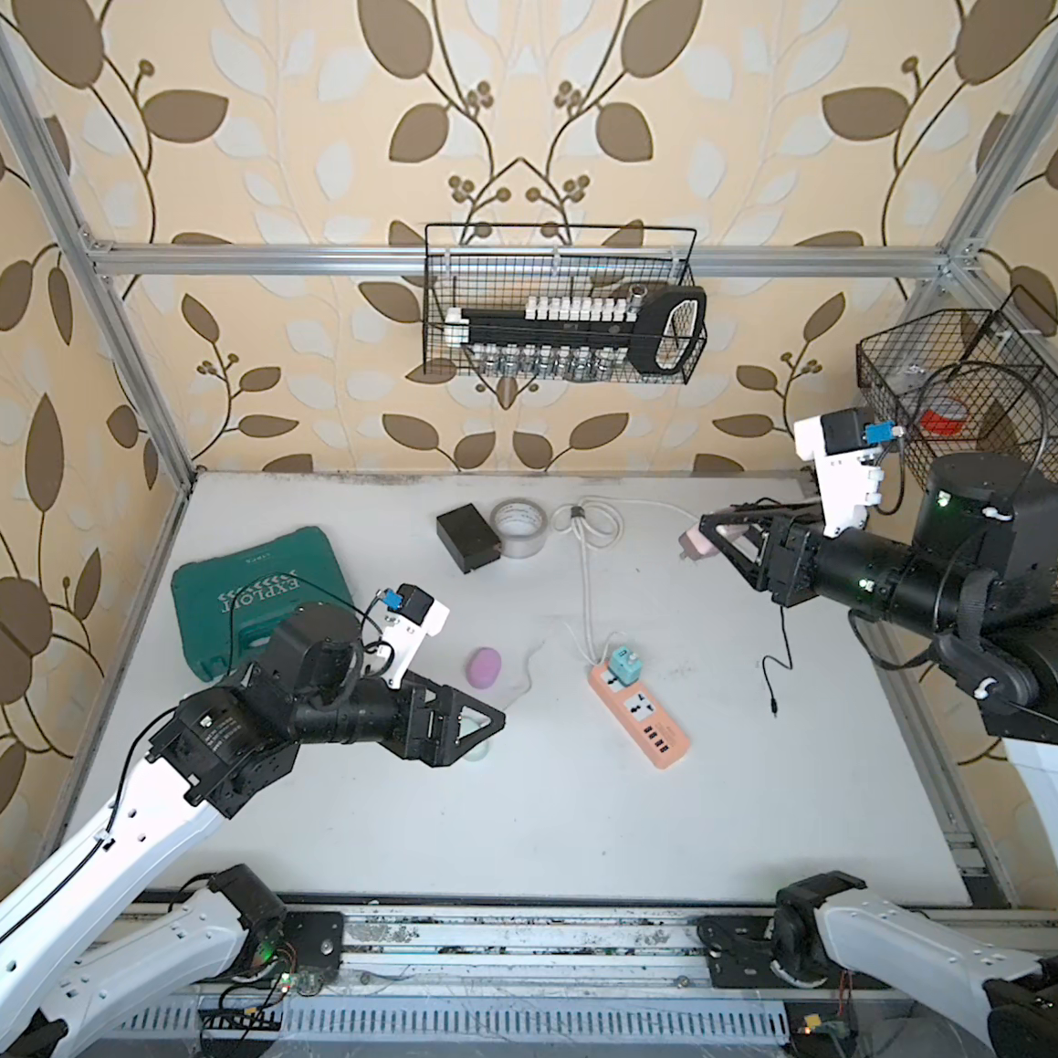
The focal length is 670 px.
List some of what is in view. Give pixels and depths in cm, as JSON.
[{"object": "white charging cable", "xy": [562, 643], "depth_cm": 99.8}, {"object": "black box", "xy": [474, 543], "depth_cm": 107.9}]
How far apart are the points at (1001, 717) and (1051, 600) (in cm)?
8.3
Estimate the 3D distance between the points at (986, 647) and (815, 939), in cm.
40.8
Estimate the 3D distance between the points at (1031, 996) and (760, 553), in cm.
33.2
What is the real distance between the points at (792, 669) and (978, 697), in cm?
34.3
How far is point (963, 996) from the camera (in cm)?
48.4
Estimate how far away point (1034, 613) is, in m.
0.418
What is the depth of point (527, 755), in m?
0.899
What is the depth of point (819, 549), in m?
0.498
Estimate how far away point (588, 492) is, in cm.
120.8
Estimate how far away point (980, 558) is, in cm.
40.6
